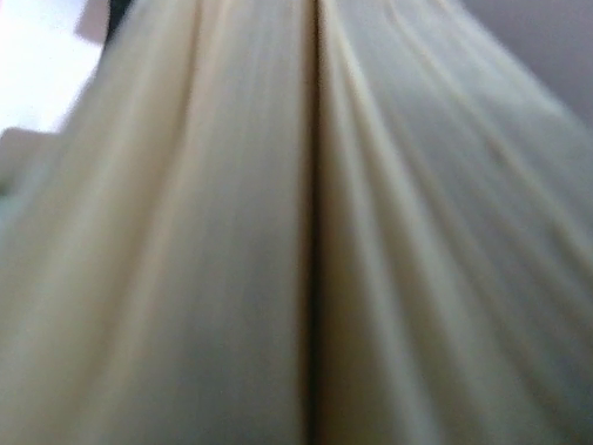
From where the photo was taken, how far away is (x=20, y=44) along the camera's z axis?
488 millimetres

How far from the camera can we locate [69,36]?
504 millimetres

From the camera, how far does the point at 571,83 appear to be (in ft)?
0.750

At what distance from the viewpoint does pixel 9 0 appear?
44.1 cm

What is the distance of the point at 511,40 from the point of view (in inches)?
9.70

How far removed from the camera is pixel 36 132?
0.615m

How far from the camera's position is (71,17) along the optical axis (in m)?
0.482
